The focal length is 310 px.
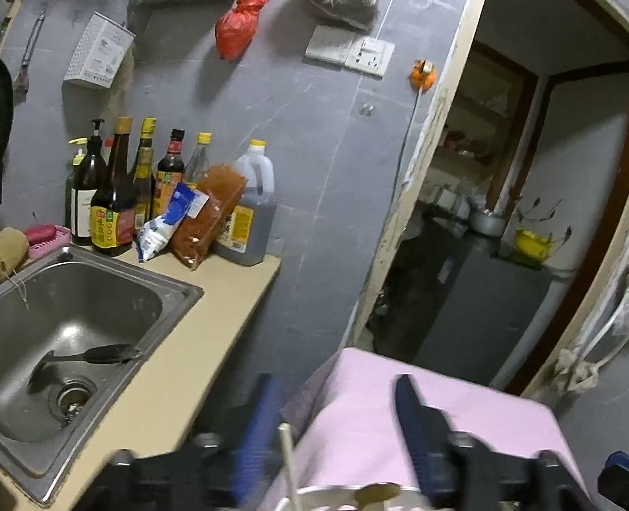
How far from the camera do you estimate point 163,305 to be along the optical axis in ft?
1.409

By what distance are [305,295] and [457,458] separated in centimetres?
68.3

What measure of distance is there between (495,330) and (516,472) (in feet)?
4.261

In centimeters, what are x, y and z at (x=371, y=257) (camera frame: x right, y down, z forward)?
(13.0, 0.5, 69.3)

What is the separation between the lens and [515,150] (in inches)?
61.82

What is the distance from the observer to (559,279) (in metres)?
1.008

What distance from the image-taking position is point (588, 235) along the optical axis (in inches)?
35.23

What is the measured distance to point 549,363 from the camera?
0.753m

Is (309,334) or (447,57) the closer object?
(447,57)

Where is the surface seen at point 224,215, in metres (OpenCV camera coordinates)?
(-0.173, -0.079, 0.569)

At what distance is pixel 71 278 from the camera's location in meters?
0.459

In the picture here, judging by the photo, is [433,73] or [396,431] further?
[433,73]

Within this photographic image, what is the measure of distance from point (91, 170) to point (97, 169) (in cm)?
1.5

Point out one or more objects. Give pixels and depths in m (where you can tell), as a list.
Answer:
- smooth beige counter (175, 384): 0.301 m
- dark utensil (91, 354): 0.314 m
- stainless steel sink (67, 315)
- thin pale chopstick (290, 483)
- slim brass-coloured spoon (365, 498): 0.127 m

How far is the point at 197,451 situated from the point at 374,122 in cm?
64.2

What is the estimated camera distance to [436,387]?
41.9 cm

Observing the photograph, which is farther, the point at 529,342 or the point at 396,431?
the point at 529,342

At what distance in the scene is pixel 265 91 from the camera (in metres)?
0.591
